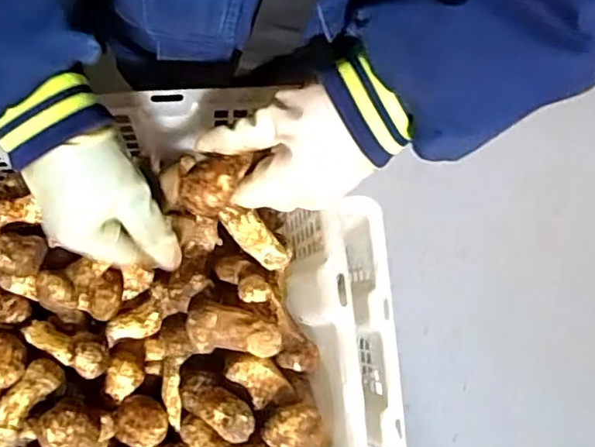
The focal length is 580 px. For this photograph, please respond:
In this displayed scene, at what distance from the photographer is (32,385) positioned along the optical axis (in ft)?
1.373

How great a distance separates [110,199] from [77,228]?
2.7cm

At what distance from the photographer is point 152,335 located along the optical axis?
1.621 feet

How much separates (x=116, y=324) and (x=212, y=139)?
0.198 metres

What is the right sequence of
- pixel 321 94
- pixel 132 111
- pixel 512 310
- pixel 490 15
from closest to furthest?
pixel 490 15, pixel 321 94, pixel 132 111, pixel 512 310

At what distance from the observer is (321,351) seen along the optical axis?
46.2 centimetres

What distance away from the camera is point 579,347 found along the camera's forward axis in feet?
4.296

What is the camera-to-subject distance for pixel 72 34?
303mm

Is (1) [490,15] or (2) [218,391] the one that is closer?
(1) [490,15]

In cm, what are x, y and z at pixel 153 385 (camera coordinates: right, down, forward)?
(-12.6, 14.1, 48.2)

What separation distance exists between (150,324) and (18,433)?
136mm

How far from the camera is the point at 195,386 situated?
0.438 m

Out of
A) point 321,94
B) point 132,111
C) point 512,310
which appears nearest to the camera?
point 321,94

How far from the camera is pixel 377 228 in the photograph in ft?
2.007

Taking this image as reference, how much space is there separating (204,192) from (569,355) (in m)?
1.165

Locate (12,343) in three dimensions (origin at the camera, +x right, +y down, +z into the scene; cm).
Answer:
(-22.8, 9.6, 42.9)

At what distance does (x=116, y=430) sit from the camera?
1.451 ft

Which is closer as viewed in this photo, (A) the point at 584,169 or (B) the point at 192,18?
(B) the point at 192,18

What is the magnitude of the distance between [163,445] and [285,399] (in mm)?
109

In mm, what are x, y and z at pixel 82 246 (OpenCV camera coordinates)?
(-134, 14, 343)

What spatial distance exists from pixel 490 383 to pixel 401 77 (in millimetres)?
1063

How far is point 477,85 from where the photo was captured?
31.2 centimetres

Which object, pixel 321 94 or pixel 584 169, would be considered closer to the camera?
pixel 321 94
